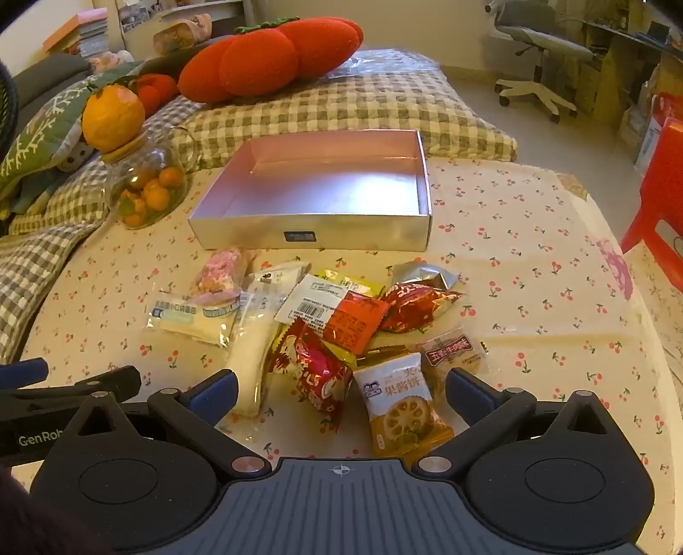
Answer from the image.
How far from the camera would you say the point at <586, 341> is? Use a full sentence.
The estimated depth of the point at <586, 341> from the camera is 22.3 cm.
